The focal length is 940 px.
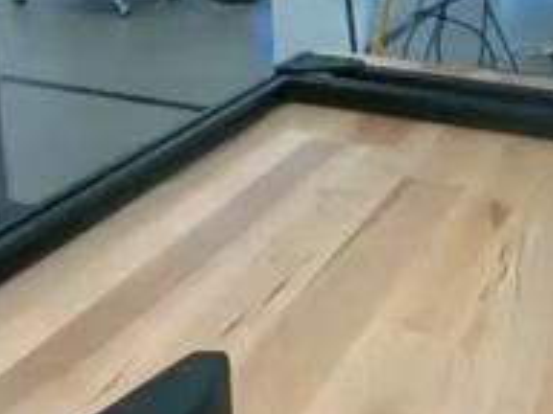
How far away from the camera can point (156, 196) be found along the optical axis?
597mm

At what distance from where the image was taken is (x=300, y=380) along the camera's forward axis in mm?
406

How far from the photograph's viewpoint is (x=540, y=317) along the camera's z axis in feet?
1.497

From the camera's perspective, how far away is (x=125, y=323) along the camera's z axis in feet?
1.481

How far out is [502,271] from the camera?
19.84 inches

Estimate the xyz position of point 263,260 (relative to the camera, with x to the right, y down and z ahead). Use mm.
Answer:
(-6, 30, 516)

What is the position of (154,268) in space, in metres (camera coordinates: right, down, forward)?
(-0.064, 0.033, 0.504)

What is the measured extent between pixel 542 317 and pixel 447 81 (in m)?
0.380

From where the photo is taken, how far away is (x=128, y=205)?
58.2 cm

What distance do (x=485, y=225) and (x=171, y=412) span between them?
49.4 cm

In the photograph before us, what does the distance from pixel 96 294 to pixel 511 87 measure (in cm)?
44.3

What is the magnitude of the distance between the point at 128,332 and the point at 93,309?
0.030 m

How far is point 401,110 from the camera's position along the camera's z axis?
766 mm

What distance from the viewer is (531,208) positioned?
1.929 ft

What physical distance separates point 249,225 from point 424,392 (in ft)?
0.630

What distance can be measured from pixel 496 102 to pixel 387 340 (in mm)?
377

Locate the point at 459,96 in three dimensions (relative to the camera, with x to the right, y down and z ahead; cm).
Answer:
(15.4, -9.3, 77.7)

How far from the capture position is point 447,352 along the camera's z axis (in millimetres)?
427
